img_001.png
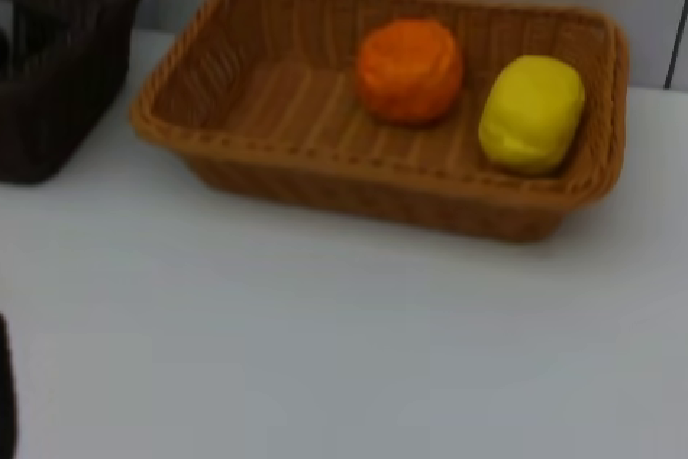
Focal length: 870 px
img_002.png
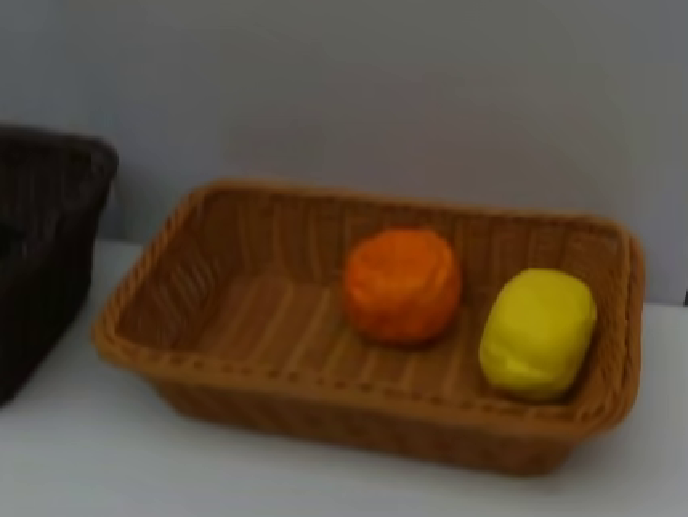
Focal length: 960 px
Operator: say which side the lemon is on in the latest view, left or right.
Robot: right
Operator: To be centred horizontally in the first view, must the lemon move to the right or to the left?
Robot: left
